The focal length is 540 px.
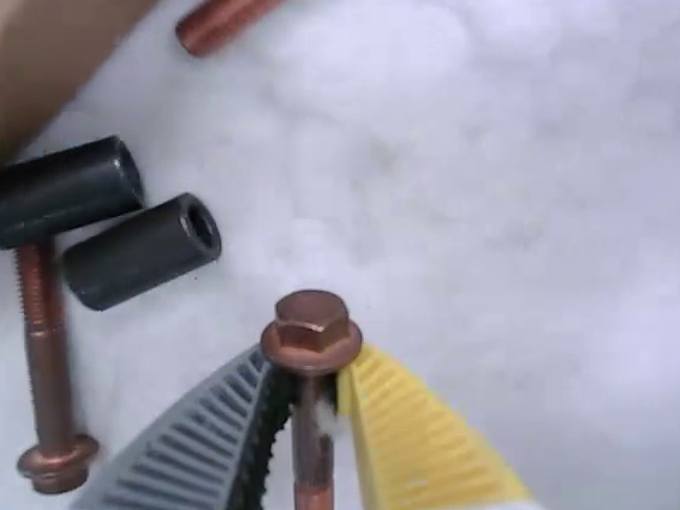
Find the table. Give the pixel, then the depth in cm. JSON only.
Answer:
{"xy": [525, 184], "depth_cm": 12.4}

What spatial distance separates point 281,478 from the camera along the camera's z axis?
15.2 centimetres

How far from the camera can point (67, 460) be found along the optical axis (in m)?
0.144

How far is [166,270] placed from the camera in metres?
0.127

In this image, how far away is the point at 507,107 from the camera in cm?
11.9

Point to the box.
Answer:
(19,39)

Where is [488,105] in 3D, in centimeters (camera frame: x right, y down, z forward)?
(3.2, -3.3, 11.9)

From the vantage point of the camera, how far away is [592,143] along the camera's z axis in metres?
0.122

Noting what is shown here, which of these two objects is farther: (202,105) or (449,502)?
(202,105)

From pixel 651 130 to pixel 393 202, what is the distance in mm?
58

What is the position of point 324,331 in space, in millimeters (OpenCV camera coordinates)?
(-3, 16, 112)

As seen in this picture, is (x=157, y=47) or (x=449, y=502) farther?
(x=157, y=47)

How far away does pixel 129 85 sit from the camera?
126 millimetres

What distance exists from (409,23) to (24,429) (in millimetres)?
146

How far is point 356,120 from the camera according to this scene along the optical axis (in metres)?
0.124

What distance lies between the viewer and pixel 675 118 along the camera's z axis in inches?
4.73

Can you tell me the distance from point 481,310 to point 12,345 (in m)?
0.123

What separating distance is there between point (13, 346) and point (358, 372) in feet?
0.317
